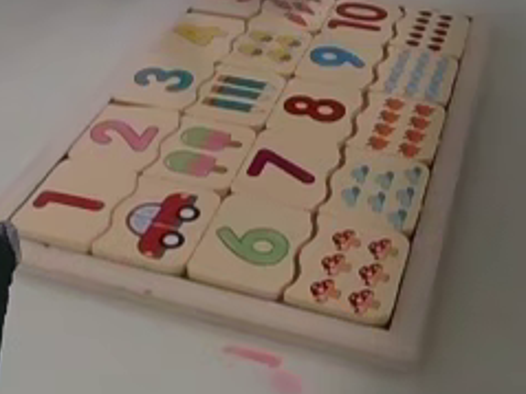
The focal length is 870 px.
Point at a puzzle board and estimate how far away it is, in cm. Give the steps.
Pixel: (258, 179)
Opposite edges: (80, 116), (453, 194)
Apparent size = sqrt((453 - 80)^2 + (194 - 116)^2) = 381 px
Actual size: about 12.4 cm
Distance = focal length * actual size / apparent size = 870 * 12.4 / 381 = 28.3 cm
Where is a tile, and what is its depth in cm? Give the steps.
Pixel: (247, 252)
Opposite edges: (208, 234), (295, 258)
Apparent size = sqrt((295 - 208)^2 + (258 - 234)^2) = 90 px
Actual size: about 2.5 cm
Distance = focal length * actual size / apparent size = 870 * 2.5 / 90 = 24.2 cm
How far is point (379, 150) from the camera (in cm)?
28.0
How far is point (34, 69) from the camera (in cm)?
32.1
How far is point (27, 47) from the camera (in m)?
0.33
